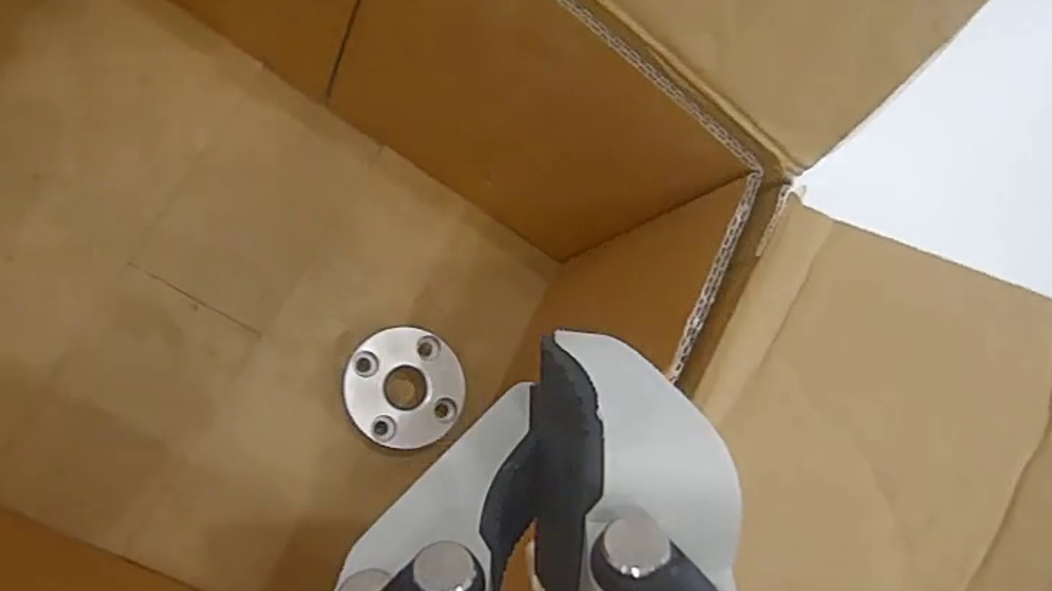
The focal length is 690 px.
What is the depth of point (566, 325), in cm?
31.6
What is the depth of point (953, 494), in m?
0.205
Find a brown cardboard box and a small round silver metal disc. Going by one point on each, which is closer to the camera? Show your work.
Brown cardboard box: at (468, 5), depth: about 22.0 cm
Small round silver metal disc: at (405, 382), depth: about 33.6 cm
Comparison: 22.0 < 33.6
Answer: brown cardboard box
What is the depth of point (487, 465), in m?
0.108
